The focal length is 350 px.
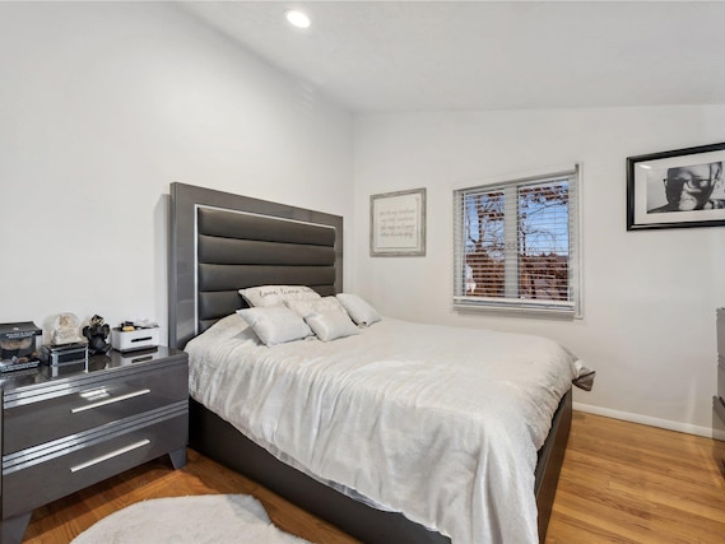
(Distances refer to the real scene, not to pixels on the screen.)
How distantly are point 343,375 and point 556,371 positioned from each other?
1.12 meters

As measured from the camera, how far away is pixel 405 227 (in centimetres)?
363

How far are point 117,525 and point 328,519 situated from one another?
2.98 ft

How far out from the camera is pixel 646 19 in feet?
5.40

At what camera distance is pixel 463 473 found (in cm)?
115

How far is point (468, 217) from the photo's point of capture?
11.0 feet

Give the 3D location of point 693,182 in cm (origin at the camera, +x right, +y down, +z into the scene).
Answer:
(224, -60, 238)

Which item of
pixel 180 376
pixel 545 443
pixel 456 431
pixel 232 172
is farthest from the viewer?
pixel 232 172

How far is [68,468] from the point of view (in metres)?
1.56

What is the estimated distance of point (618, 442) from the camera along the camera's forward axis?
2298mm

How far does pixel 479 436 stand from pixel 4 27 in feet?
9.29

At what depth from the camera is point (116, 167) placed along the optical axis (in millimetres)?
2129

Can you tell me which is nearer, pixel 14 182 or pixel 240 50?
pixel 14 182

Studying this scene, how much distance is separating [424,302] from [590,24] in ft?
7.87

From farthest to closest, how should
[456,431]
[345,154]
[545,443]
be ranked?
[345,154]
[545,443]
[456,431]

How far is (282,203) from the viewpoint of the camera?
10.4 feet

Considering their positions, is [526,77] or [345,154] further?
[345,154]

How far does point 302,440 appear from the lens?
154 cm

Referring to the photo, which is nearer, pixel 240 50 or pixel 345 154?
pixel 240 50

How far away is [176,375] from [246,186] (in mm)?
1582

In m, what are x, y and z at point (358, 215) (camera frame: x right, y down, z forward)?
(-0.04, -0.63, 4.00)

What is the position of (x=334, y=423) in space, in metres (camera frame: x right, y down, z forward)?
(-0.12, 0.63, 1.46)

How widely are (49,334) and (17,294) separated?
25cm
